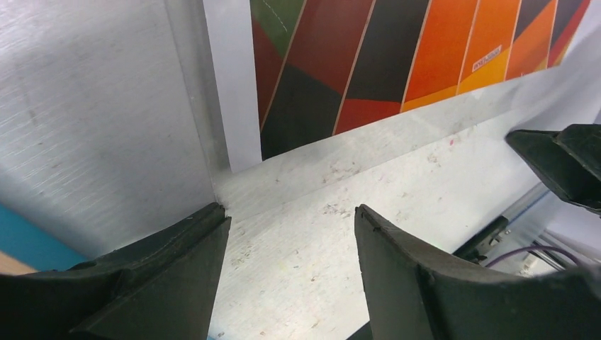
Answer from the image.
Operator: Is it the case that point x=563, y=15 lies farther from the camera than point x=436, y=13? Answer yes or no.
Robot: Yes
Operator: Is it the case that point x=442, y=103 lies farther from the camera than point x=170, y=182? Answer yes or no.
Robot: Yes
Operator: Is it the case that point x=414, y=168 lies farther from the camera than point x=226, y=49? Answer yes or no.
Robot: Yes
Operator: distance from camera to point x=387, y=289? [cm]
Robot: 9.1
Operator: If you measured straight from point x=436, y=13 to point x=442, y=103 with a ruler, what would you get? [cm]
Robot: 6.3
